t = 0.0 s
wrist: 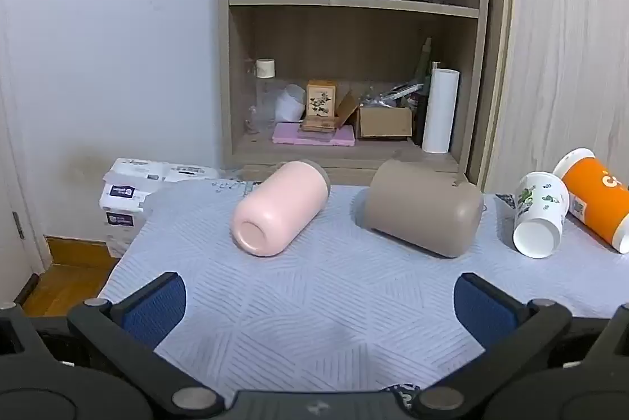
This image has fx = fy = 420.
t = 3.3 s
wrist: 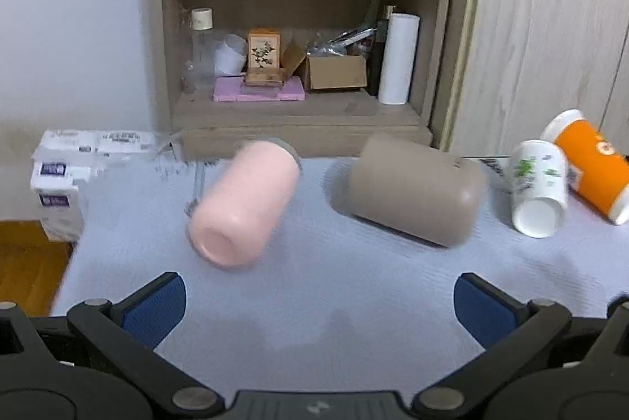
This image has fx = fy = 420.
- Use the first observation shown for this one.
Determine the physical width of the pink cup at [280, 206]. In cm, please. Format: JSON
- {"answer_cm": 6.2}
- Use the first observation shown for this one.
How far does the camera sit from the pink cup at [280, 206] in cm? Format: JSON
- {"answer_cm": 38.0}
